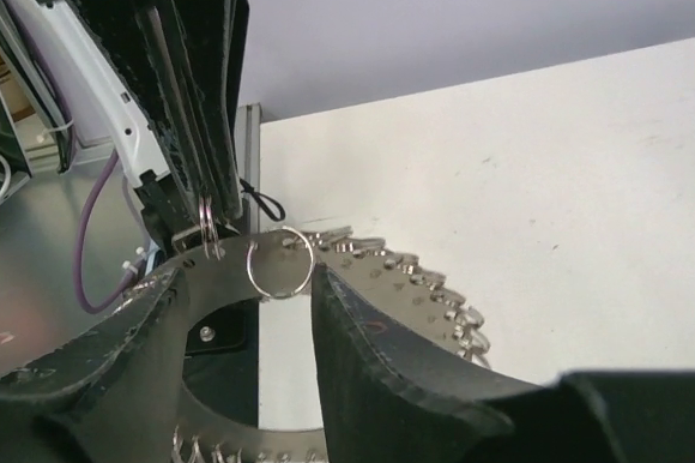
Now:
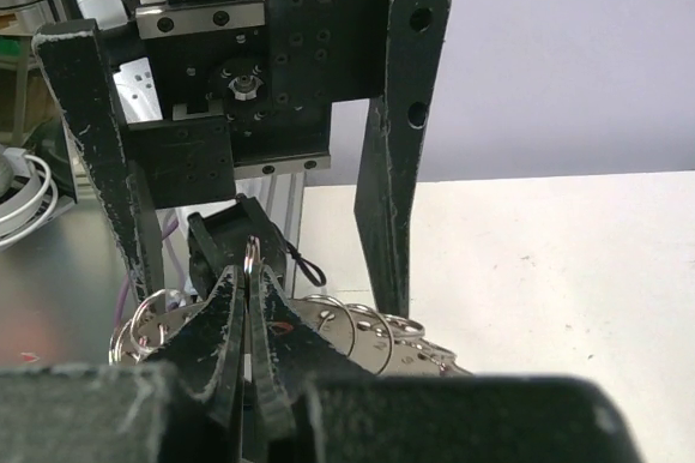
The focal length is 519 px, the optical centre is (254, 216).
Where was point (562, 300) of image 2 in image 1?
[525, 196]
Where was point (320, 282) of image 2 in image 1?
[279, 217]
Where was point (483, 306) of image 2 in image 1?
[448, 214]
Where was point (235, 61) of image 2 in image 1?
moved
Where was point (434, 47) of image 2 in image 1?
moved
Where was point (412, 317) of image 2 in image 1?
[377, 235]
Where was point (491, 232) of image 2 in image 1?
[451, 140]
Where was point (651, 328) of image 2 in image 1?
[612, 209]
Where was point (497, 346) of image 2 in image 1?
[464, 251]
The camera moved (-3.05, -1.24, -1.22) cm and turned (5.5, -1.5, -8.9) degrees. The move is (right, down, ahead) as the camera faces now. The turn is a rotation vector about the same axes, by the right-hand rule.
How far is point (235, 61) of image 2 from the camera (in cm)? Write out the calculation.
Match in image 1: it moved, so can't triangulate
Estimated depth ≈ 19.7 cm
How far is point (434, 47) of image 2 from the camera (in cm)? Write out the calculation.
Match in image 1: it moved, so can't triangulate
Estimated depth ≈ 18.0 cm
